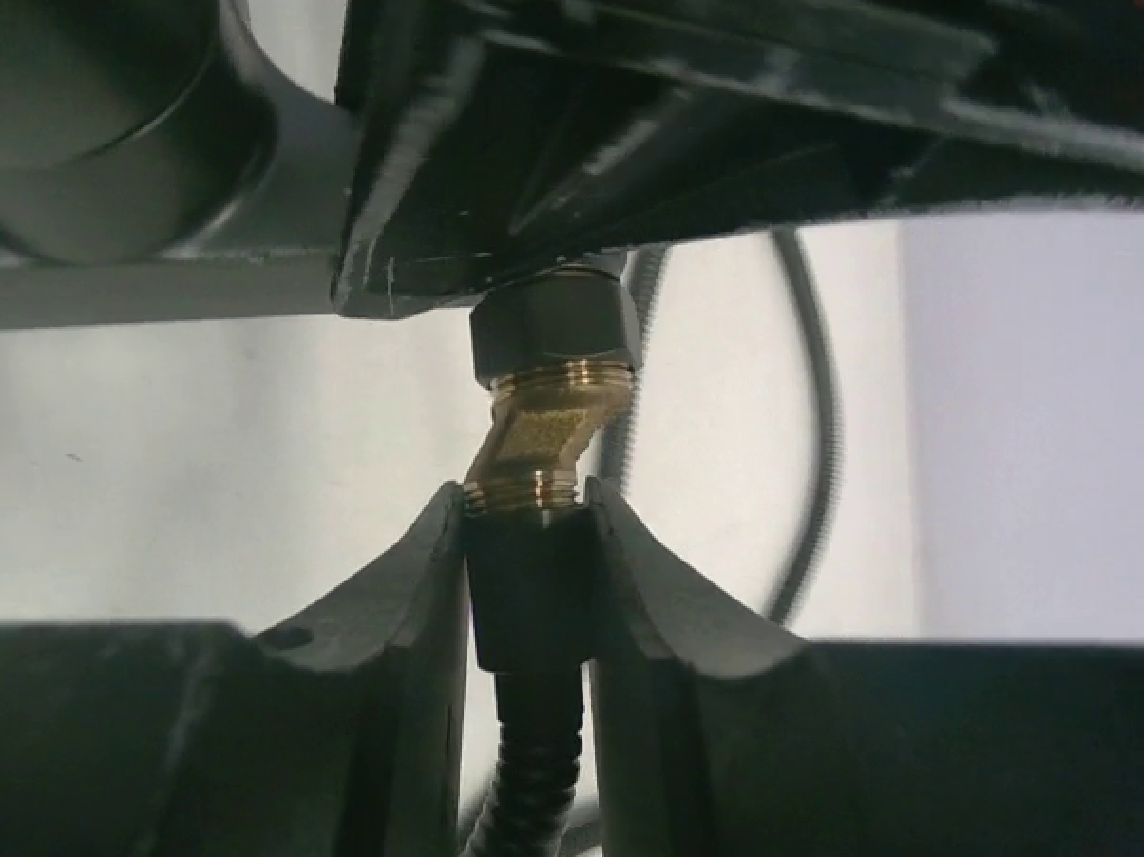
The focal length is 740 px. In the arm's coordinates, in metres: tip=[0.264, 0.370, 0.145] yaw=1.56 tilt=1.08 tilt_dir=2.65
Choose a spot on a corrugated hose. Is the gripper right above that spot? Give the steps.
Corrugated hose: pixel (529, 781)
Spot straight below the gripper: (283, 468)
Error right in the image ≈ -0.022 m (measured in the arm's xy plane; from this camera angle, the point appears right of the landing spot)
Error up in the image ≈ -0.041 m
Image right, in the arm's axes = (cos(yaw), sin(yaw)) = (cos(1.56), sin(1.56)) = (0.011, 1.000)
Image up, in the arm's axes = (-sin(yaw), cos(yaw)) = (-1.000, 0.011)
Move = error right × image right + error up × image up = -0.022 × (0.011, 1.000) + (-0.041) × (-1.000, 0.011) = (0.041, -0.022) m
Target = tip + move = (0.264, 0.370) + (0.041, -0.022) = (0.305, 0.348) m
Distance to move = √(0.041² + (-0.022)²) = 0.047 m
Lined up (within 0.02 m)? 0.047 ≥ 0.02, so no
